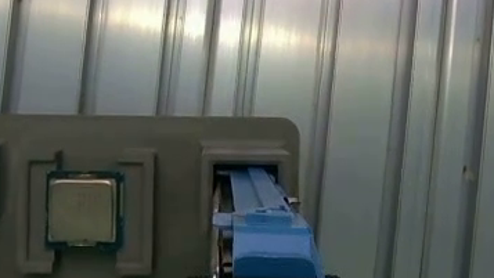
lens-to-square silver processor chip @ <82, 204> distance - 25.9 cm
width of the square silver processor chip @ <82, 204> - 3.3 cm
